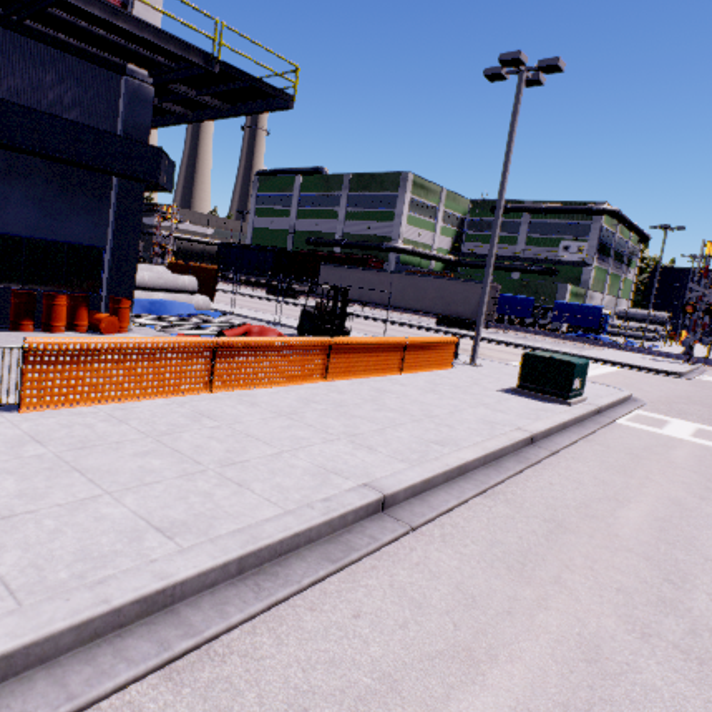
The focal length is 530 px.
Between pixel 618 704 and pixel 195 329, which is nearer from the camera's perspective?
pixel 618 704

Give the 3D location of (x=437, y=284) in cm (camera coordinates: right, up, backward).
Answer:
(576, 530, -3946)

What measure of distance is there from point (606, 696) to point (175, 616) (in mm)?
3078

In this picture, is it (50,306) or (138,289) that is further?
(138,289)

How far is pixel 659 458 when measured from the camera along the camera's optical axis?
11033 mm

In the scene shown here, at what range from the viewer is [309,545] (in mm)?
5134

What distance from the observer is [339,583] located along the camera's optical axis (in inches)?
186

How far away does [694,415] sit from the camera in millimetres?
17010

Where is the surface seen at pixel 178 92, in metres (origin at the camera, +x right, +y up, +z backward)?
(-5.75, 8.50, -16.27)

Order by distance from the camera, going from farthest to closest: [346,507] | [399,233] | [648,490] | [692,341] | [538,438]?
[399,233]
[692,341]
[538,438]
[648,490]
[346,507]

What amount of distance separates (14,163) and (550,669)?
1548 centimetres

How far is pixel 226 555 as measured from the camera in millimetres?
4293

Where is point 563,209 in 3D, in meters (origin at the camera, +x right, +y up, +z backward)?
(23.61, 17.01, -63.36)

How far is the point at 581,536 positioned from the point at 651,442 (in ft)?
22.6

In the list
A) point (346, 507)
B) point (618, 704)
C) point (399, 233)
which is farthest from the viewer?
point (399, 233)

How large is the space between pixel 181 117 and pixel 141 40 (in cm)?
746

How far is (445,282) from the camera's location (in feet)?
128

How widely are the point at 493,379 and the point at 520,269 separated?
52.5 meters

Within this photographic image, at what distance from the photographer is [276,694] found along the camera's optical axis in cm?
338

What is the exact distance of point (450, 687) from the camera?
3.76 m

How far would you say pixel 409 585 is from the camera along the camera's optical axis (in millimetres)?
4913

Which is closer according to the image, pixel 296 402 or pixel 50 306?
pixel 296 402

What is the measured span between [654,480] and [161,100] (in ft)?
59.1
